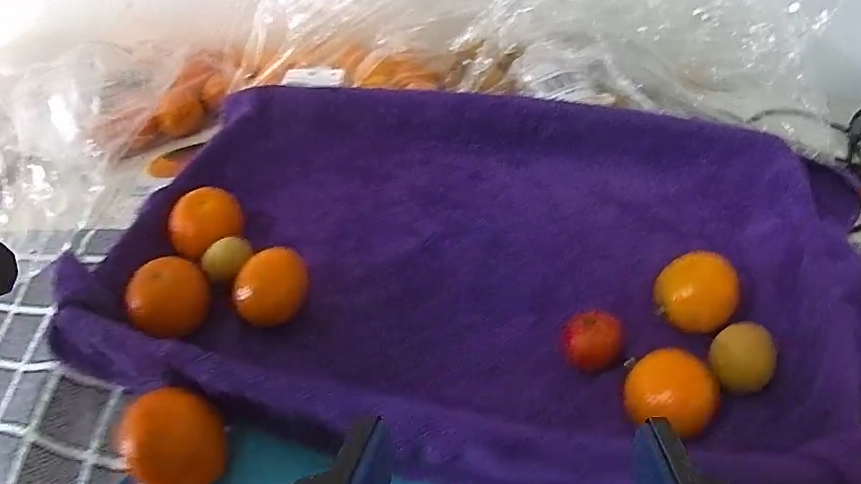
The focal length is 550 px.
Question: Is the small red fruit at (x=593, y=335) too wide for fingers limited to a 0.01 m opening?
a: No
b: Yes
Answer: b

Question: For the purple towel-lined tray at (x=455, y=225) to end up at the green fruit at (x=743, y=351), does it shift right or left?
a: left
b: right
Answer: b

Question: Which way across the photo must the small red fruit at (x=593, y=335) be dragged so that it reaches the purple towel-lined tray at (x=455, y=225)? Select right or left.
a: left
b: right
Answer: a

